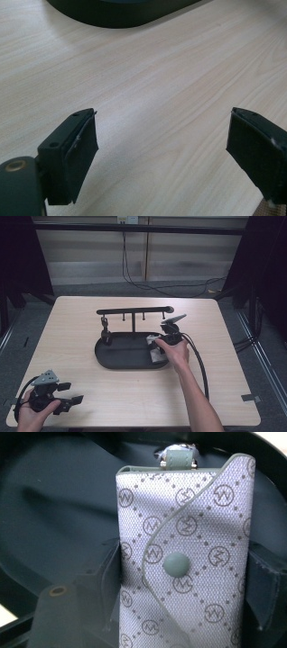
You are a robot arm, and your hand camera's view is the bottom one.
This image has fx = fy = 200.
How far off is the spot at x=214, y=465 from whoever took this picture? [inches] around 4.6 in
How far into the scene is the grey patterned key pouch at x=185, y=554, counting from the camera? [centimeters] around 7.9 cm
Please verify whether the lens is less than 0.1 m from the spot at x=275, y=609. yes
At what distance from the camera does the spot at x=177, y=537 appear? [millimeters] around 79 mm
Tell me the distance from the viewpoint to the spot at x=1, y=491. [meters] around 0.222 m
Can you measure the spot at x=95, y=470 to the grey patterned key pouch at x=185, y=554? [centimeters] around 11.8 cm
